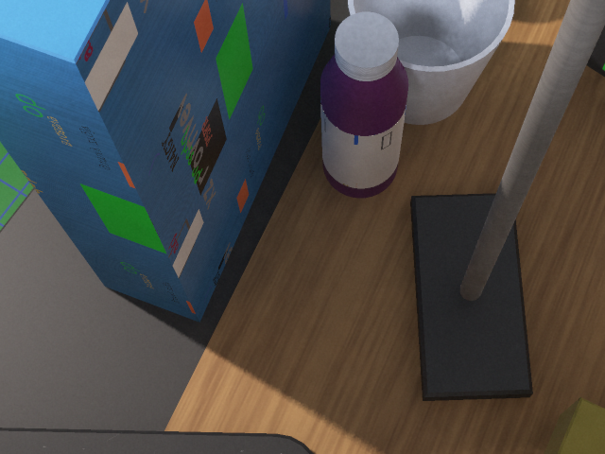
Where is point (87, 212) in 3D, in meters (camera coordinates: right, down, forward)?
(-0.095, -0.006, 0.459)

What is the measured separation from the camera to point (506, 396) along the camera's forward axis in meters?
0.558

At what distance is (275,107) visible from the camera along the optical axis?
0.580 m

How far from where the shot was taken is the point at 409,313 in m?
0.583

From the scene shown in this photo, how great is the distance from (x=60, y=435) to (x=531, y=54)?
0.358 m

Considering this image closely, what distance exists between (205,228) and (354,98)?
10.0cm

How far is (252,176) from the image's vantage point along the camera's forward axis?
58.6 centimetres

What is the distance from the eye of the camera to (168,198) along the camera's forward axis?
0.445 meters

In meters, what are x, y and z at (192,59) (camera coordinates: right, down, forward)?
(-0.044, -0.067, 0.411)

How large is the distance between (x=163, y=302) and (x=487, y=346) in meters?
0.180

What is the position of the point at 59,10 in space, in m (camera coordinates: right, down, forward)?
(-0.073, -0.065, 0.314)

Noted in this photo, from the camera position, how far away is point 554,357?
1.874ft

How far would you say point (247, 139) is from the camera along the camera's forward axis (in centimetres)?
54.3

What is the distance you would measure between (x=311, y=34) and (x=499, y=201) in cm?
21.1

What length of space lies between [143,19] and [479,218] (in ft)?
0.955

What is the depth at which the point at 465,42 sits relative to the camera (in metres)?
0.619

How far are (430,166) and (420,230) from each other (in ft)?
0.160

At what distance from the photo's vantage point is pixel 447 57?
63.4cm
